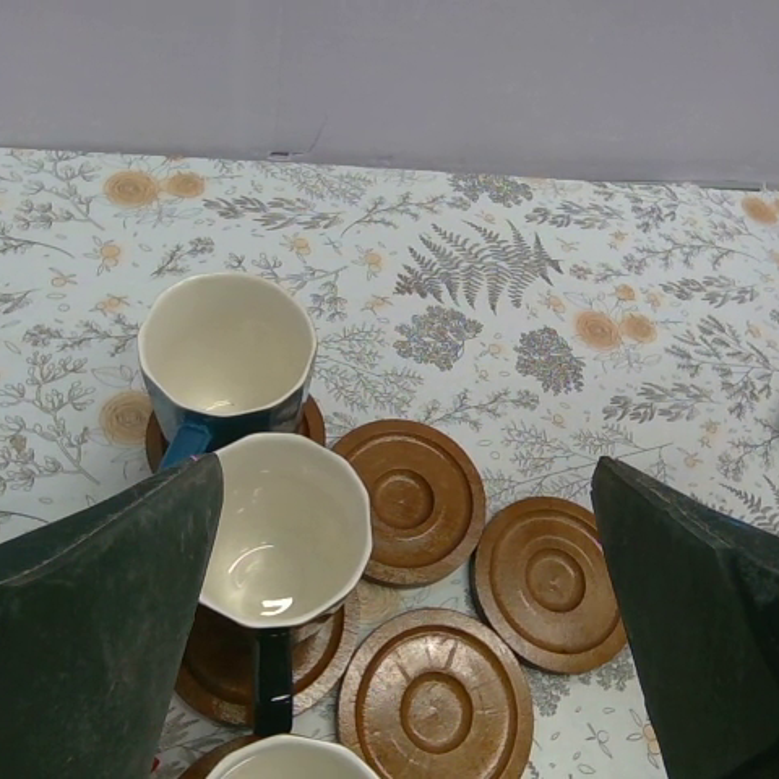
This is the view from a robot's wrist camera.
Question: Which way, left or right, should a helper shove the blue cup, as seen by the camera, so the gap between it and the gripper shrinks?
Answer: right

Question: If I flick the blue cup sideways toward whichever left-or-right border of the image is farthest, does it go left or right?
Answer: right

